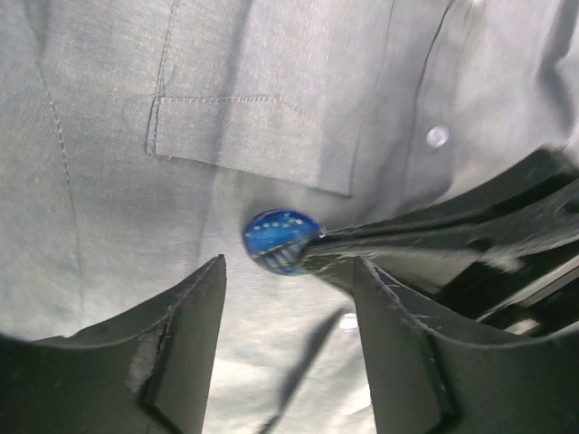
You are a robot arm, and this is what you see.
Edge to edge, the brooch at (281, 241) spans 30 mm.
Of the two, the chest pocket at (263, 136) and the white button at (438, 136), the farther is the white button.
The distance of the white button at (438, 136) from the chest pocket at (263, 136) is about 127 mm.
